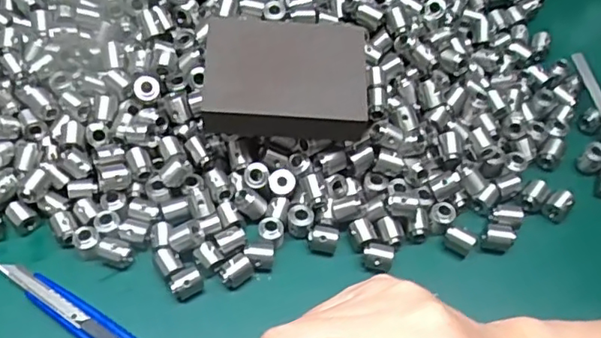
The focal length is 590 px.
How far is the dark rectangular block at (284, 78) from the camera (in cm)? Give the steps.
Opposite edges: (204, 78), (367, 78)
Actual size ≈ 10.1 cm
Apparent size = 367 - 204 = 163 px
Distance = focal length × actual size / apparent size = 590 × 10.1 / 163 = 36.6 cm
